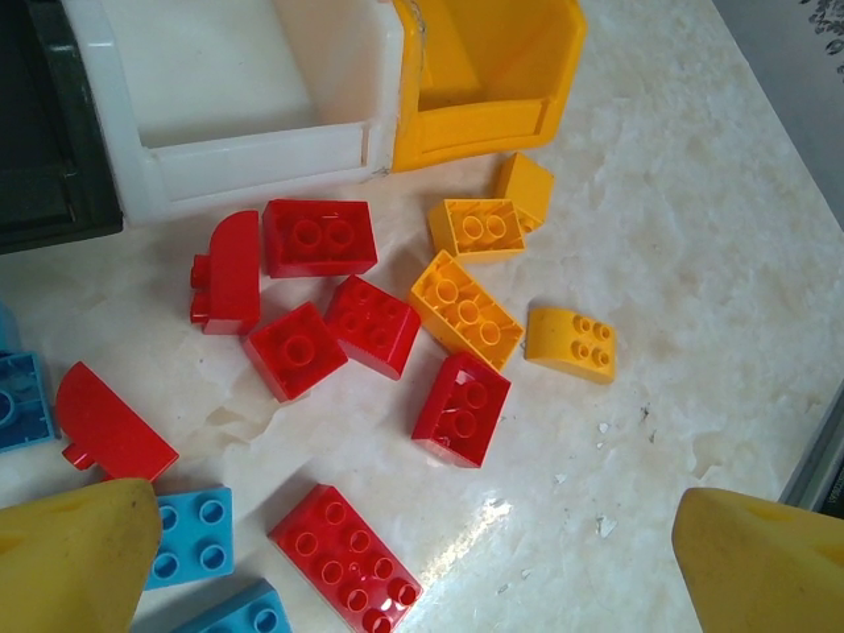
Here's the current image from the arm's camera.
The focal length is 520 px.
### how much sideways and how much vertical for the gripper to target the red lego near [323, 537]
left: 0.04 meters, down: 0.10 meters

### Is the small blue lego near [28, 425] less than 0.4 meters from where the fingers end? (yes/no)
yes

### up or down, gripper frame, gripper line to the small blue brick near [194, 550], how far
down: 0.09 meters

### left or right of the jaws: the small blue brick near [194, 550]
left

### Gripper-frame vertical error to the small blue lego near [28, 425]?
down: 0.04 meters

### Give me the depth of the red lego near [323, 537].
0.21 meters

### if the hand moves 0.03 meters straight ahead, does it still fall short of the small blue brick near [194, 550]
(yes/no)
yes

